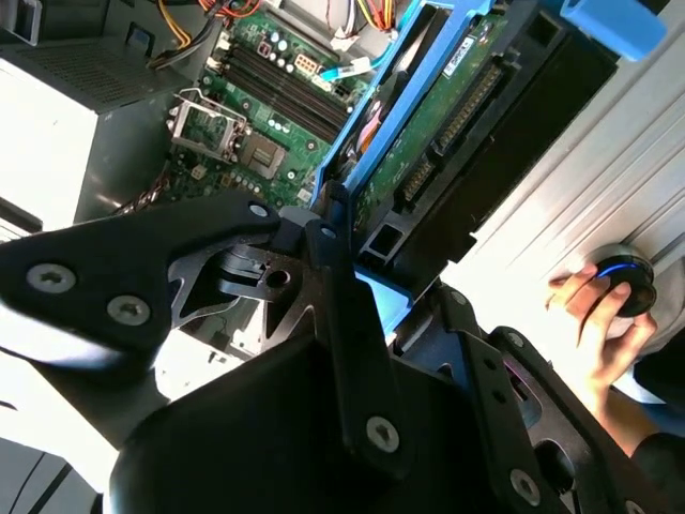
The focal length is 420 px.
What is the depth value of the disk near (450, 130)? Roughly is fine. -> Approximately 4 inches.
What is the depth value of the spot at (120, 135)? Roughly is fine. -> Approximately 13 inches.
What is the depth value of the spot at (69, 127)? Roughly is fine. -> Approximately 12 inches.
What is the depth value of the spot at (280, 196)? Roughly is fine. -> Approximately 18 inches.
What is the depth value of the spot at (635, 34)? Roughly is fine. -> Approximately 3 inches.
